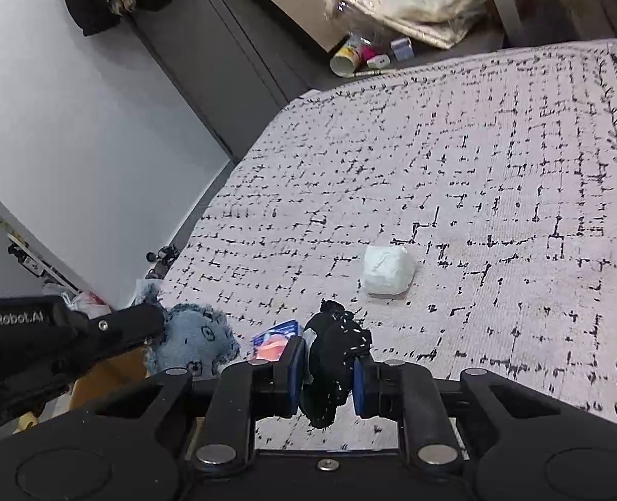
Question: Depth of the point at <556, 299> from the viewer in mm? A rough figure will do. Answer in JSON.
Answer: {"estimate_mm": 225}

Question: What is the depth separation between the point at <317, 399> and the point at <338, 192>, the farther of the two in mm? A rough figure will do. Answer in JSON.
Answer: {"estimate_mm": 344}

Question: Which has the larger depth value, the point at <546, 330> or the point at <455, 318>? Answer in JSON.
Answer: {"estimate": "point at <455, 318>"}

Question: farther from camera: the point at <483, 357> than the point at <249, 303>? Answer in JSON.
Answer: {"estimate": false}

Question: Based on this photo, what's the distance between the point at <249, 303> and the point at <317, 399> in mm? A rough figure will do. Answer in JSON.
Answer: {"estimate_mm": 311}

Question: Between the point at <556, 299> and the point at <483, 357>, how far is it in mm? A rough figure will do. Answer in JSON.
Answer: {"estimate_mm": 69}

